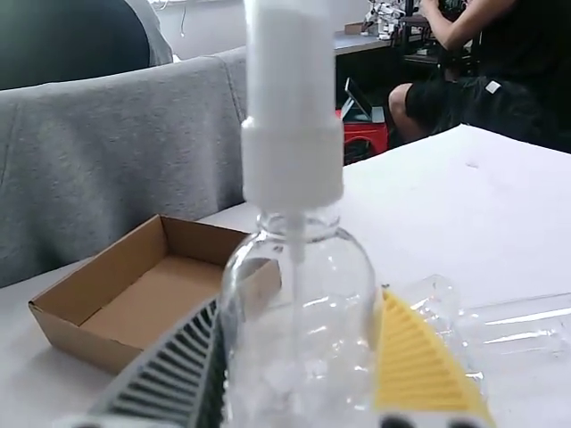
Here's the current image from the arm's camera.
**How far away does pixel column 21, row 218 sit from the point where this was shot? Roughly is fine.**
about 45 cm

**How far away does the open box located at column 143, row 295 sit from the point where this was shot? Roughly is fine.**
about 43 cm

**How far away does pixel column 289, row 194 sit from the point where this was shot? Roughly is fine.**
about 12 cm

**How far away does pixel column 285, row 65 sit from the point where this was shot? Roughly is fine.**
about 11 cm

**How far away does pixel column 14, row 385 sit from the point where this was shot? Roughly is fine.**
about 34 cm

